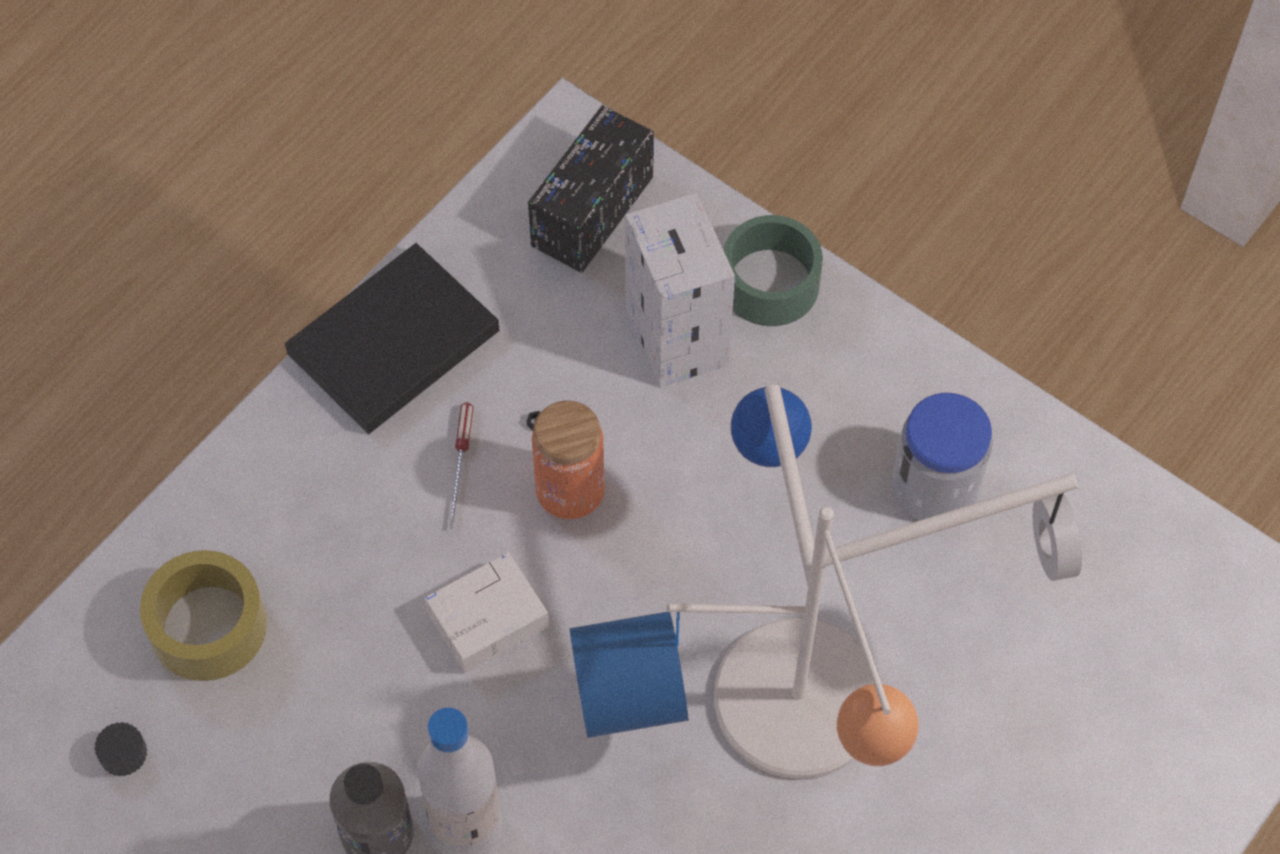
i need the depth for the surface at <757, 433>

1.97 m

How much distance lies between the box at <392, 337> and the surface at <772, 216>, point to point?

0.37 m

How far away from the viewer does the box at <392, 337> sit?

2.25 m

